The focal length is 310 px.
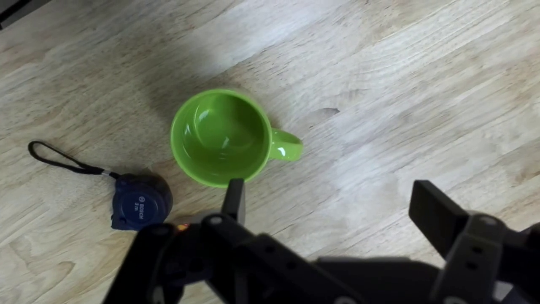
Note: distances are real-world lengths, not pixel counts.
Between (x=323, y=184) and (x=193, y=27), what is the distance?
0.761 feet

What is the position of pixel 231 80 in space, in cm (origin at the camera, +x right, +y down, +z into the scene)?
(-4.4, -8.1, 34.1)

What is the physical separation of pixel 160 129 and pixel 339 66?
213 millimetres

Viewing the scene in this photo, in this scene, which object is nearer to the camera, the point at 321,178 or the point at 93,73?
the point at 93,73

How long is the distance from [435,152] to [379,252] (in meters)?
0.151

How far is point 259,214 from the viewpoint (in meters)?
0.387

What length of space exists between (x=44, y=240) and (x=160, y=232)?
0.363 meters

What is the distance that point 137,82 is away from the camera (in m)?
0.333

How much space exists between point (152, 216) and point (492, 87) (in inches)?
16.57

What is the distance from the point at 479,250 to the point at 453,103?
33.1cm

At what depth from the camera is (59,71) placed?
0.324 meters

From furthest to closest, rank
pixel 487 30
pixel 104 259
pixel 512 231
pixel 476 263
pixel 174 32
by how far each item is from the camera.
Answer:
pixel 104 259
pixel 487 30
pixel 174 32
pixel 512 231
pixel 476 263

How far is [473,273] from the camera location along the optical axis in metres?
0.082

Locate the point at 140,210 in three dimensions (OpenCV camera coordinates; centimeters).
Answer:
(-14.2, 6.1, 33.7)

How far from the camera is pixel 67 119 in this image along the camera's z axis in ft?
1.106

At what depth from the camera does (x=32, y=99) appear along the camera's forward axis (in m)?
0.329

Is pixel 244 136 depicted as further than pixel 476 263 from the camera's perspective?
Yes

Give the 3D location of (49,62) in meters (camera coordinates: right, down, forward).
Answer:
(-0.229, -0.094, 0.321)

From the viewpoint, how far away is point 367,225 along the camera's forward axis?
1.329ft

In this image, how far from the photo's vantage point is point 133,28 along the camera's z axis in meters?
0.319

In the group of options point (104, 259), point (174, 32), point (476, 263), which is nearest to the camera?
point (476, 263)

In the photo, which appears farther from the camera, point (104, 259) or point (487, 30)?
point (104, 259)

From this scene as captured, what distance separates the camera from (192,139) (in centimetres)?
32.1
